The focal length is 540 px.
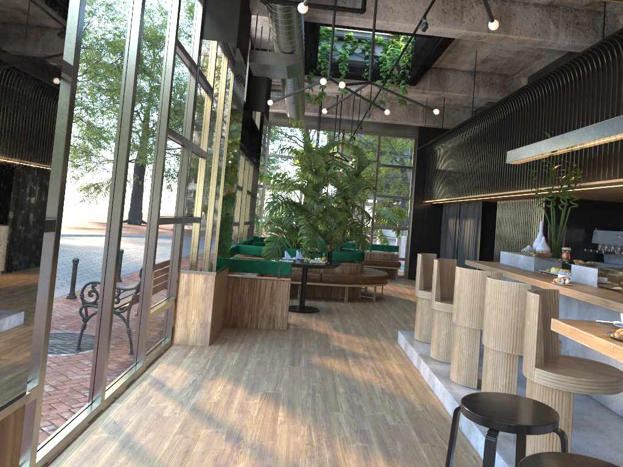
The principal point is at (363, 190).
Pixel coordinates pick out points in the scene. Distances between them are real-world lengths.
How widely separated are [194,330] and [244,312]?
108 cm

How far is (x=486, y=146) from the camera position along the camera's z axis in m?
9.53

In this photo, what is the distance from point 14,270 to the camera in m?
1.72

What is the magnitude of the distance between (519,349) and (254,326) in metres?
4.01

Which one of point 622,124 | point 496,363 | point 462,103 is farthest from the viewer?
point 462,103

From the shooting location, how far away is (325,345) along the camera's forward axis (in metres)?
6.17

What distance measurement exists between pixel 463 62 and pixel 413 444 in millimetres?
7574

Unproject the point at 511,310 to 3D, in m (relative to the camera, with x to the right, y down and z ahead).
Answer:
(1.01, 0.82, 3.66)

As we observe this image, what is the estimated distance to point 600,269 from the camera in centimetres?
446

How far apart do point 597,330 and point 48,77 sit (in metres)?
2.41

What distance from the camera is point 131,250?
4.28m

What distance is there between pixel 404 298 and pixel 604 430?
6845 millimetres

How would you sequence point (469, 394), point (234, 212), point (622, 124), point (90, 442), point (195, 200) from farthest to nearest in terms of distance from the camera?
point (234, 212) > point (195, 200) > point (622, 124) > point (90, 442) > point (469, 394)

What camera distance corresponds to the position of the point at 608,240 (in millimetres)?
7656

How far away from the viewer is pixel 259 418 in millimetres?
3827

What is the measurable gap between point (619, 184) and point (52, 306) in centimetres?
513

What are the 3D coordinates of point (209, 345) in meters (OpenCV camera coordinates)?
(-1.63, 1.65, 5.76)

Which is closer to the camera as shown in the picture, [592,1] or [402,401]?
[402,401]

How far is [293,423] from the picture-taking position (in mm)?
3786

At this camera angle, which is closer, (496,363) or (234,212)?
(496,363)

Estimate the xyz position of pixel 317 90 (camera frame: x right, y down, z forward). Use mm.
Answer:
(-1094, -2384, 12868)

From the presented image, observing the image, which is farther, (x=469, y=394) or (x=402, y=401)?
(x=402, y=401)

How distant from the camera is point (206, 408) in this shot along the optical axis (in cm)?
395
